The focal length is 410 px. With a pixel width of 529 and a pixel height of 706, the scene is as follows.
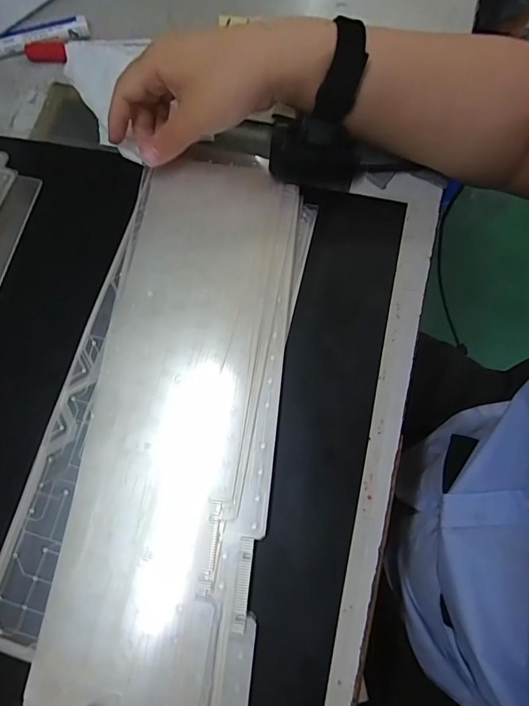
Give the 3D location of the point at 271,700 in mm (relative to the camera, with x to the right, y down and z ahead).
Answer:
(5, 225, 244)

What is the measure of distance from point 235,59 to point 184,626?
38.2cm

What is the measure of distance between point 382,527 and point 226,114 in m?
0.327

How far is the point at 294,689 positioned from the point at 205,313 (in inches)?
10.63

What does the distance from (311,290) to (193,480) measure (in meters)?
0.180

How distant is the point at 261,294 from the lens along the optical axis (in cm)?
33.4

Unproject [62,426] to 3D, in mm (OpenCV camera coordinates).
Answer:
(-148, 55, 293)

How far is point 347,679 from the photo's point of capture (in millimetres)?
253

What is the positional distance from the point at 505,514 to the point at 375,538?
126mm

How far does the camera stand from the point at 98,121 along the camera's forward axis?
15.63 inches

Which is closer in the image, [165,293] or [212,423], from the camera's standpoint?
[212,423]

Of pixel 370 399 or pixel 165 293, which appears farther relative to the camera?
pixel 165 293

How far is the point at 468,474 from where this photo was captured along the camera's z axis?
0.348 metres

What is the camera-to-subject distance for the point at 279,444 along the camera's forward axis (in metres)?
0.296

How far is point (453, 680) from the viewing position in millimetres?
382

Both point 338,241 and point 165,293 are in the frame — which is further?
point 338,241

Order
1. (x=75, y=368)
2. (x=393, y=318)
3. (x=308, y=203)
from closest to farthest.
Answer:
(x=75, y=368) < (x=393, y=318) < (x=308, y=203)

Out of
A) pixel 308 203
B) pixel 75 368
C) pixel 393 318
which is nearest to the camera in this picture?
pixel 75 368

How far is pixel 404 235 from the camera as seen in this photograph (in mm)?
369

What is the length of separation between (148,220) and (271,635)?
1.091ft

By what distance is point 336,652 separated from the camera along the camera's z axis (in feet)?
0.843

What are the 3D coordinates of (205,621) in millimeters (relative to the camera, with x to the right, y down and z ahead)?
(-39, 177, 252)

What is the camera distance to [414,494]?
0.456 metres
